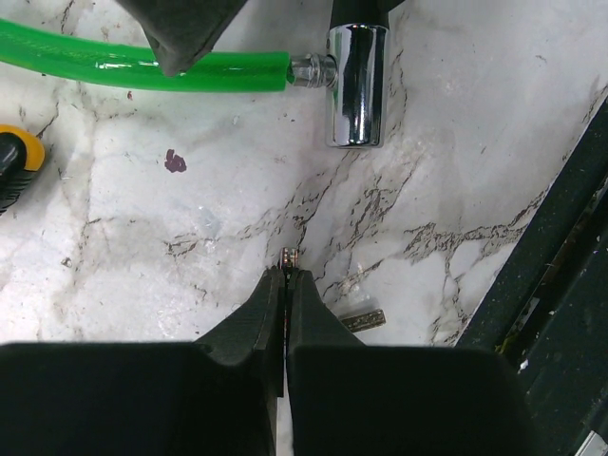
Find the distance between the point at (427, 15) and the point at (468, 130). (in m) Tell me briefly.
Looks like 0.047 m.
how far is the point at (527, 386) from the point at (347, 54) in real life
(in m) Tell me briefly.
About 0.161 m.
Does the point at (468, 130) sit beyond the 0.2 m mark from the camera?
no
